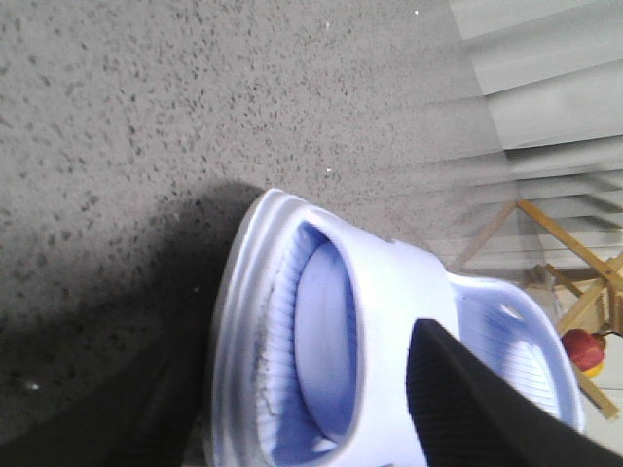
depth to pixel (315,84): 24.4 centimetres.
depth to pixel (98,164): 13.0 centimetres.
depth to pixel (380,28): 33.5 centimetres.
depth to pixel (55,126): 12.0 centimetres.
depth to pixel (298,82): 22.8 centimetres.
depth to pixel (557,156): 90.4 centimetres.
